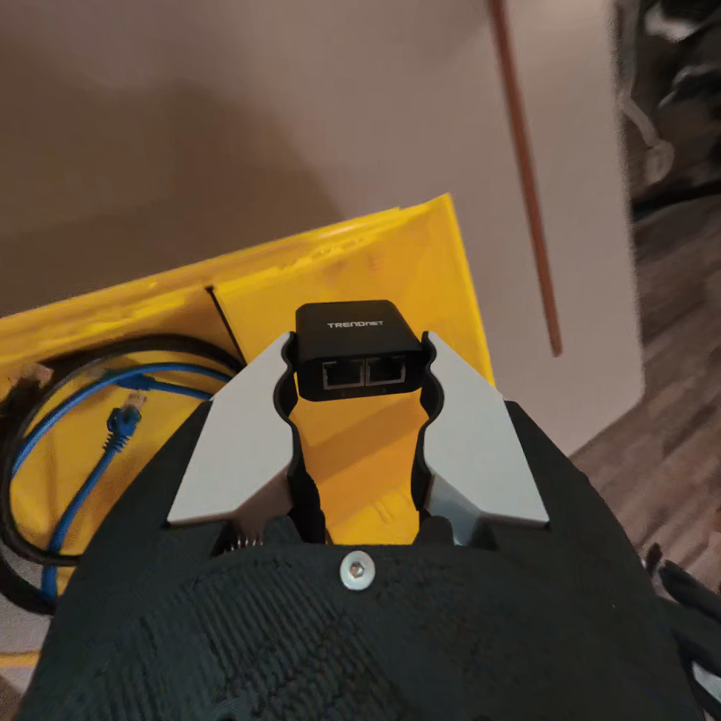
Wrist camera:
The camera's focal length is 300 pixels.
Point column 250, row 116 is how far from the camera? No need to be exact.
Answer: About 9 in.
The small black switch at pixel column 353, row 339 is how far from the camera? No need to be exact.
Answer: About 5 in.
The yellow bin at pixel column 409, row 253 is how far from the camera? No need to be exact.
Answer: About 9 in.
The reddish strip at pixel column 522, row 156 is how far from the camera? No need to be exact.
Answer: About 13 in.
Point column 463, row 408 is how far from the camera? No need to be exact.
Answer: About 3 in.
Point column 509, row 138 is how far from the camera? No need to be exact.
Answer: About 12 in.
